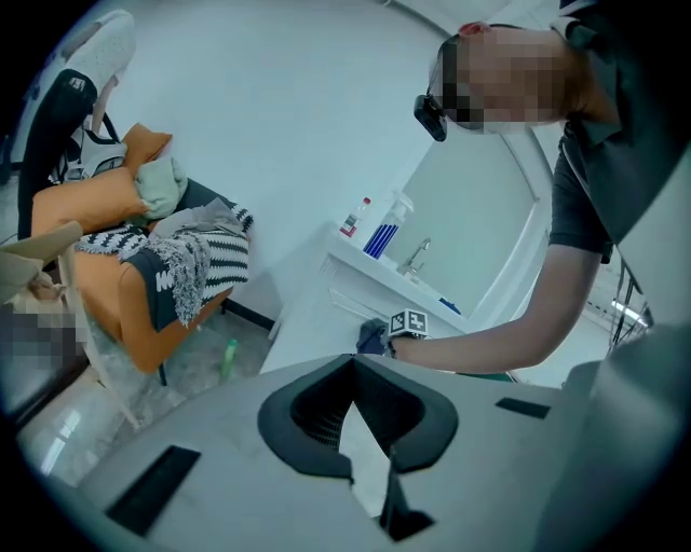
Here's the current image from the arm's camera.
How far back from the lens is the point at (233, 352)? Around 568 millimetres.
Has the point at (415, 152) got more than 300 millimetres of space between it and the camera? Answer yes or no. Yes.
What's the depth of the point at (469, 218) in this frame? Around 1146 millimetres.
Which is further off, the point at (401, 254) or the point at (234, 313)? The point at (401, 254).
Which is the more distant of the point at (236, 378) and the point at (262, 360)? The point at (262, 360).
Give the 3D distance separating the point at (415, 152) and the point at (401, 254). Around 688 millimetres.
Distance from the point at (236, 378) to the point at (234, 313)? Around 459 millimetres.
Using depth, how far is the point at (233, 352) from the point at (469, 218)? Around 1797 millimetres.
